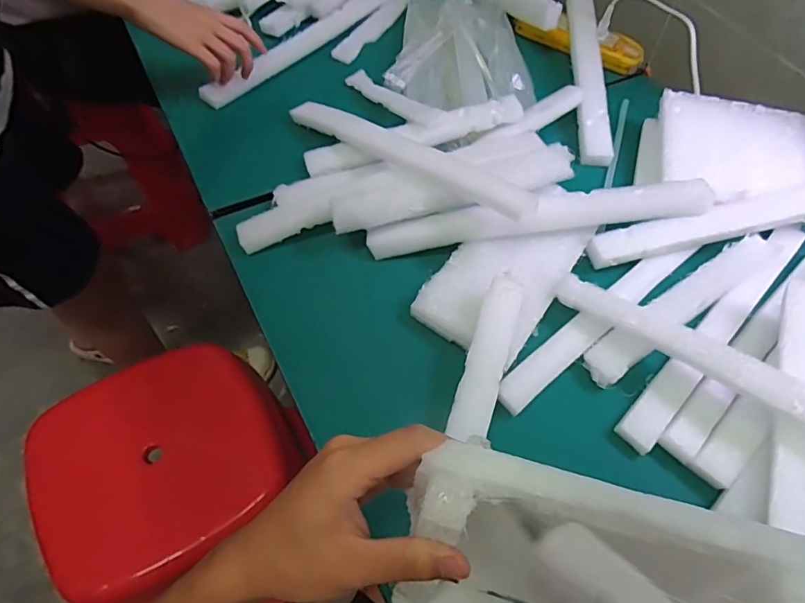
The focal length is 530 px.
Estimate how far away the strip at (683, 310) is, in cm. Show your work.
Edge pixels: (590, 374), (767, 241)
Physical size ≈ 20.8 cm
Apparent size = √((767 - 590)² + (374 - 241)²) = 221 px
Distance from the camera = focal length · physical size / apparent size = 530 · 20.8 / 221 = 49.9 cm
